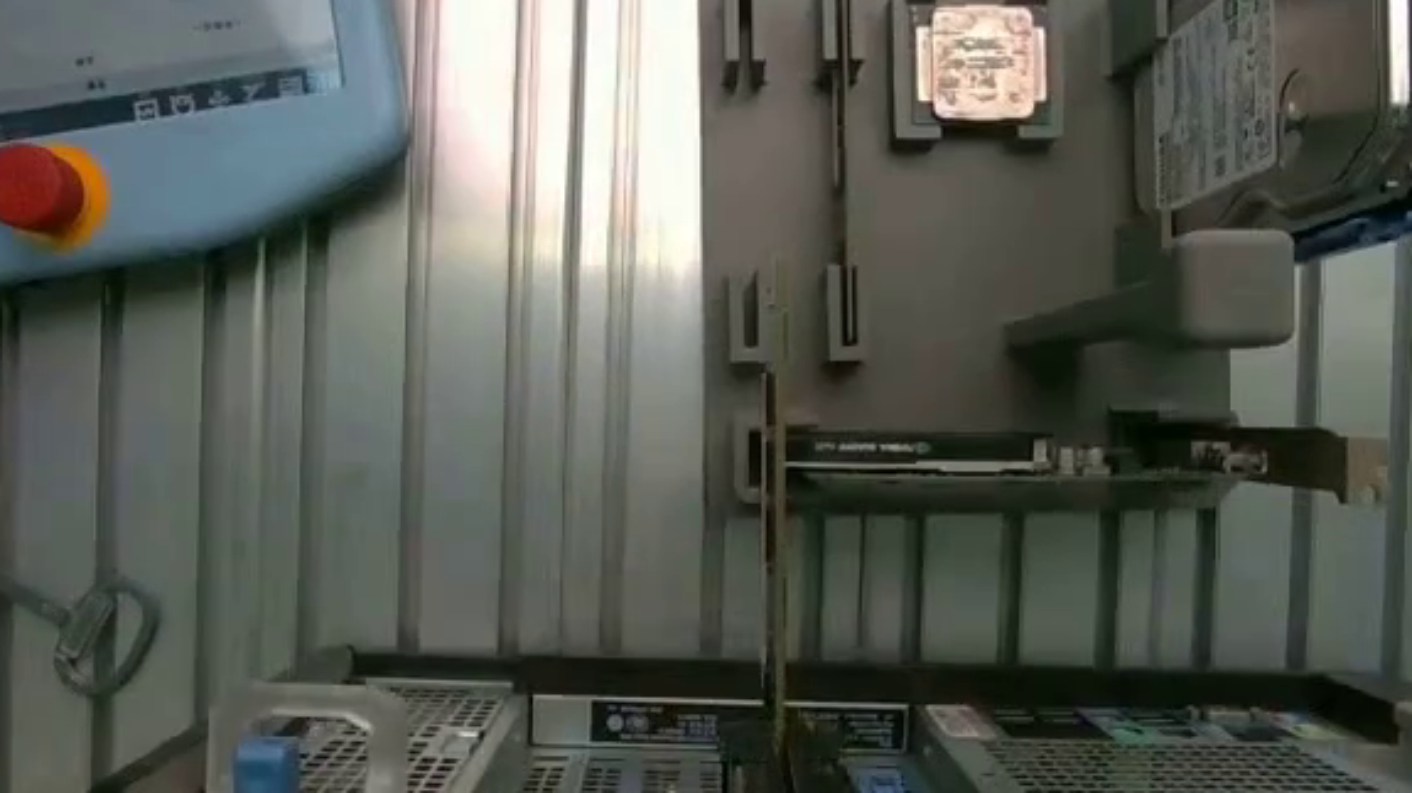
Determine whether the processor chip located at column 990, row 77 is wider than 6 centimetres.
no
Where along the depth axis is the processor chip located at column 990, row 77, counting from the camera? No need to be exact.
About 36 centimetres.
